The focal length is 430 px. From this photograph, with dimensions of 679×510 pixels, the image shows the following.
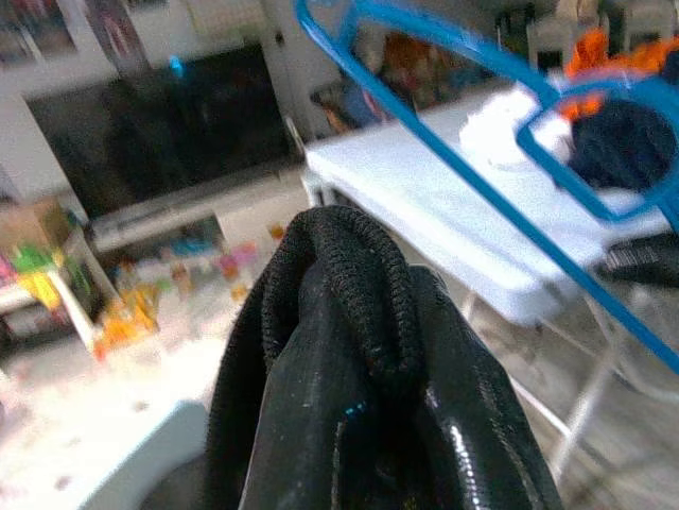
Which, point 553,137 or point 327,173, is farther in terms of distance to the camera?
point 327,173

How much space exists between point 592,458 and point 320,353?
1130 millimetres

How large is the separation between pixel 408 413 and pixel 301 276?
0.119 ft

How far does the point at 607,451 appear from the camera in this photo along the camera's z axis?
3.136 ft

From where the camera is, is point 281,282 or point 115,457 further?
point 115,457

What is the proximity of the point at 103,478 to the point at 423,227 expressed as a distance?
458 millimetres

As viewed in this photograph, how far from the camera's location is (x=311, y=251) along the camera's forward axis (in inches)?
3.54

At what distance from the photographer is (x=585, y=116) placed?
606 mm

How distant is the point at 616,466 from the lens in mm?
921

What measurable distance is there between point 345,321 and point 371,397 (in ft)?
0.043

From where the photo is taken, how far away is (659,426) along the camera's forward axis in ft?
3.223

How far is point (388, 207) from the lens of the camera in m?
0.677

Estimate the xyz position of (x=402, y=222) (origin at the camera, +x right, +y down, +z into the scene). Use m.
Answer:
(0.087, -0.052, 0.647)

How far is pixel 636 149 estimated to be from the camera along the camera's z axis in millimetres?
517

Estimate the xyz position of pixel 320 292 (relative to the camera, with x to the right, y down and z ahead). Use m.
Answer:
(-0.004, 0.006, 0.077)

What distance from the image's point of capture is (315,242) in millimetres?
87

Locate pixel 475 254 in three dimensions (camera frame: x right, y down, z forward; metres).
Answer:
(0.145, -0.003, 0.476)

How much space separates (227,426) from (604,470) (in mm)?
1100

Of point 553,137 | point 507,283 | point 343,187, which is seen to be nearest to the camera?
point 507,283

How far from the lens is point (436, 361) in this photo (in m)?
0.065

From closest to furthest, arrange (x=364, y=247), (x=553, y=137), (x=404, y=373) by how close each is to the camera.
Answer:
(x=404, y=373)
(x=364, y=247)
(x=553, y=137)

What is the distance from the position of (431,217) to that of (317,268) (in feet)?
1.655

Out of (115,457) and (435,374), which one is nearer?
(435,374)
